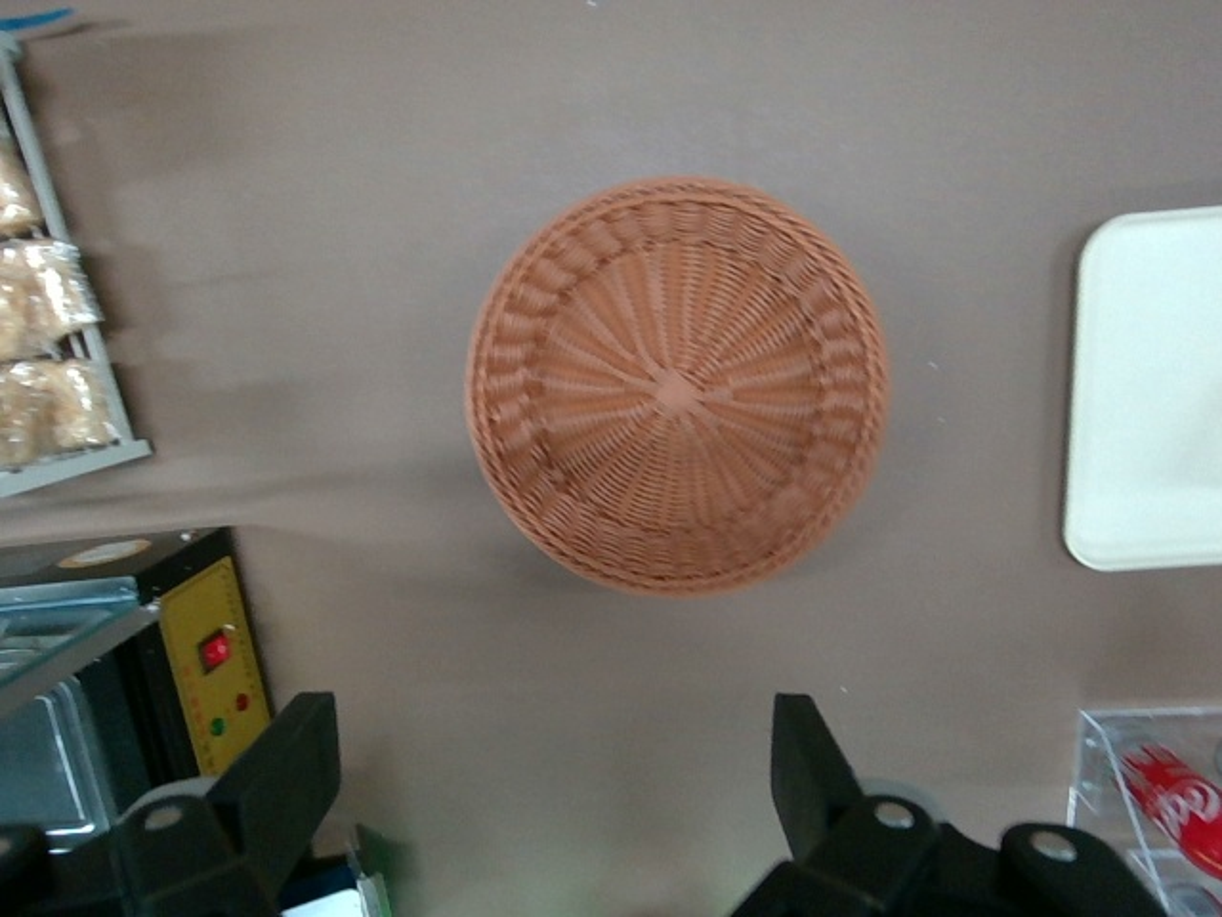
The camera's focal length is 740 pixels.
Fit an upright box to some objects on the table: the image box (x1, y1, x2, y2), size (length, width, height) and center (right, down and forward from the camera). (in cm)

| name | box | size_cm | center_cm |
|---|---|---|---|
| round wicker basket | [468, 178, 888, 596] | [28.3, 28.2, 5.8] | [4.6, -4.8, 54.5] |

